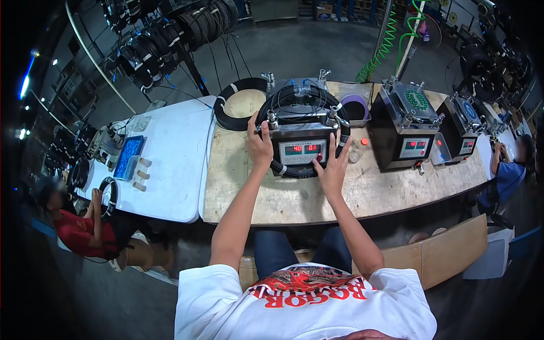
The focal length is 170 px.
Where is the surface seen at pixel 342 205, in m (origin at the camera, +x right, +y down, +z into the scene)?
(0.168, 0.135, 0.465)

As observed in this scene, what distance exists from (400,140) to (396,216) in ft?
3.070

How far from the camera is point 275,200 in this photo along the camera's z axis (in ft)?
2.133

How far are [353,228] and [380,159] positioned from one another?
1.276ft

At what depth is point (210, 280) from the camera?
23.1 centimetres

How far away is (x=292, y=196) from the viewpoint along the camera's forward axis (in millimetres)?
653

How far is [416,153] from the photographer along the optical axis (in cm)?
55.3

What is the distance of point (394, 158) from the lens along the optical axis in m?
0.567

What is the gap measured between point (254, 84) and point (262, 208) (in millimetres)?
655

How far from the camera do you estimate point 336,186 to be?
0.485m

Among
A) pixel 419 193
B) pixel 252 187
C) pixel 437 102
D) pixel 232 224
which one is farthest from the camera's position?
pixel 437 102

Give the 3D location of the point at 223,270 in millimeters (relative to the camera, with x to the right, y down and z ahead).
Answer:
(-111, 208, 259)

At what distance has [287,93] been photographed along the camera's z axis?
45.6cm

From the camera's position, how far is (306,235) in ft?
3.843

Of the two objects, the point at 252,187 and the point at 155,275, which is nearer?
the point at 252,187

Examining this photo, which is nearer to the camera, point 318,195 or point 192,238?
point 318,195

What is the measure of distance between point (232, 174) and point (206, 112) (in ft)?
1.458

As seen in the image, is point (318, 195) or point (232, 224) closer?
point (232, 224)

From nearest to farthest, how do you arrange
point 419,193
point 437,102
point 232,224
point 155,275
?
point 232,224
point 419,193
point 437,102
point 155,275

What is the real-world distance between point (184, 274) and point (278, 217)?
41.1 centimetres

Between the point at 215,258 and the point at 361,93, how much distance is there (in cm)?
80.1

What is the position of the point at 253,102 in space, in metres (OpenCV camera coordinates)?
(-0.157, -0.289, 0.863)

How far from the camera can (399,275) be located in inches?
10.10
